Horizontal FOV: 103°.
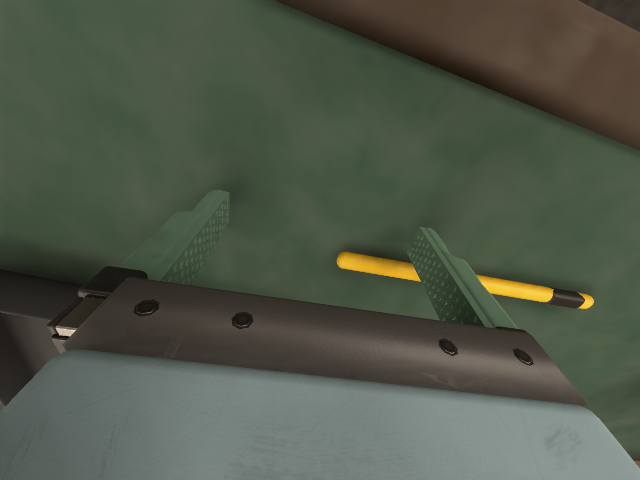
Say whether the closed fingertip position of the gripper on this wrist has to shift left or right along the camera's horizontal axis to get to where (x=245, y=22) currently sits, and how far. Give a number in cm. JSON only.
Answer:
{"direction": "left", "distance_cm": 3.5}

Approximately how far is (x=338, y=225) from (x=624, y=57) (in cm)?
15.1

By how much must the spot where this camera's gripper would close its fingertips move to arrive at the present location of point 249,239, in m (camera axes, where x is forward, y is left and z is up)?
(0.017, 0.050, -0.009)

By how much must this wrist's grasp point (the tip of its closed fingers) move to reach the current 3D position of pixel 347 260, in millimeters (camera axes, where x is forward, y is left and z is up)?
(15, -15, -23)

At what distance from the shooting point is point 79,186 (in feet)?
0.49

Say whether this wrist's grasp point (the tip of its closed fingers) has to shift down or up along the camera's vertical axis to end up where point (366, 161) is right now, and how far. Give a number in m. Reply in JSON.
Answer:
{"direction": "up", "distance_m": 0.034}

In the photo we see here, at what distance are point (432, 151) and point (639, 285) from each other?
0.679ft

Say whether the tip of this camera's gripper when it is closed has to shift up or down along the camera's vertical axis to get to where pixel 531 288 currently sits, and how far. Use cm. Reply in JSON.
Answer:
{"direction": "down", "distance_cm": 4.5}

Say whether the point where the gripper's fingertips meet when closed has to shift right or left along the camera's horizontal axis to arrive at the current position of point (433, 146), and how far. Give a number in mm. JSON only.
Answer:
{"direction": "right", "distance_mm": 59}

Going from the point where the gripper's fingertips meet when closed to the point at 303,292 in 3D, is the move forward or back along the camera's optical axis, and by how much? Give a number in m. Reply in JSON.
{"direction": "forward", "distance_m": 0.044}

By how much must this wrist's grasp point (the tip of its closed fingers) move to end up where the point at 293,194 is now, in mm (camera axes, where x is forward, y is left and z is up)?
(0, 19, 18)

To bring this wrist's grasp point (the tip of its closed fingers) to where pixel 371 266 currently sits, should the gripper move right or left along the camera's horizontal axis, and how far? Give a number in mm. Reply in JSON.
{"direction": "right", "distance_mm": 32}

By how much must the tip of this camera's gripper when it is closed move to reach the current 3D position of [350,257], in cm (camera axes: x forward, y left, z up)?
(1.6, -1.7, -2.1)

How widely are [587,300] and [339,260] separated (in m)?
0.19

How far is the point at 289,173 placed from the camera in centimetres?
14.6

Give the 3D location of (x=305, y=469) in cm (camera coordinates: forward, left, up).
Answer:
(3.8, 0.2, -3.4)

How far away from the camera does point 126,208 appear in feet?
0.52

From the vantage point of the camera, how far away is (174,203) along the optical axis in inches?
6.11

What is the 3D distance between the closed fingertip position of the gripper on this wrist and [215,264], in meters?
0.09

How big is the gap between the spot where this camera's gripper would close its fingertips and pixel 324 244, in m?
0.02
